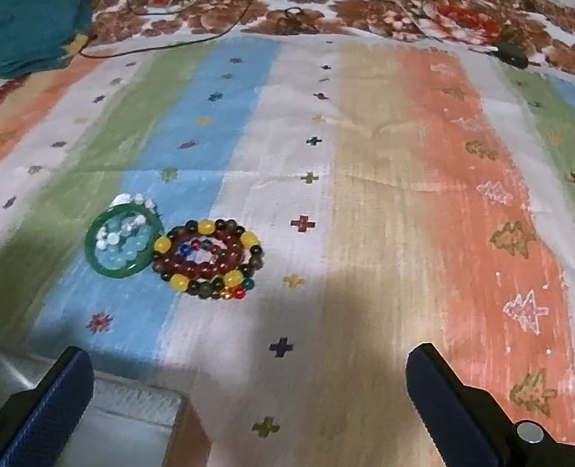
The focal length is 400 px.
Please tell me the depth of the spot at (426, 129) as seen from the camera. Use millimeters. Tell me briefly. Close to 438 mm.
How far does the camera sit from the spot at (19, 183), in millimeters? Tell me briefly. Depth: 397 mm.
depth from camera for the spot at (520, 76)
Use millimeters. Tell me briefly. 568 mm.
How much is the distance from the spot at (520, 76) to the spot at (19, 183), in millimeters? Tell me briefly. It's about 782 mm.
From the camera, how far is the spot at (288, 338), in millimeters? Tell me briefly. Its depth is about 264 mm.
Which is at a greater distance from the camera, the spot at (404, 305) or the spot at (417, 0)? Tell me briefly. The spot at (417, 0).
i need the depth for the spot at (533, 153)
Use millimeters. Tell me briefly. 414 mm from the camera.
